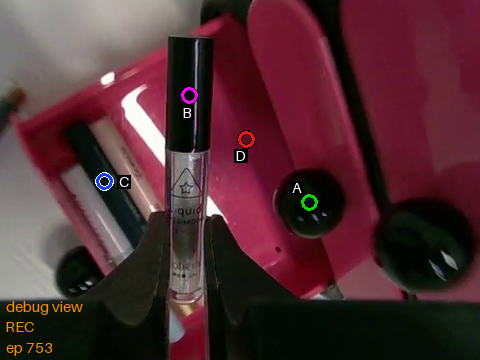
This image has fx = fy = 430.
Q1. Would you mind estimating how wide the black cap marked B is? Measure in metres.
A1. 0.013

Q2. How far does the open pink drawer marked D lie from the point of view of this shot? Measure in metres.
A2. 0.262

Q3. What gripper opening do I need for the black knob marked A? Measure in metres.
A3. 0.028

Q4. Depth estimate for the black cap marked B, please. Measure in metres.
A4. 0.119

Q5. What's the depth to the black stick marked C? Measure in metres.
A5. 0.227

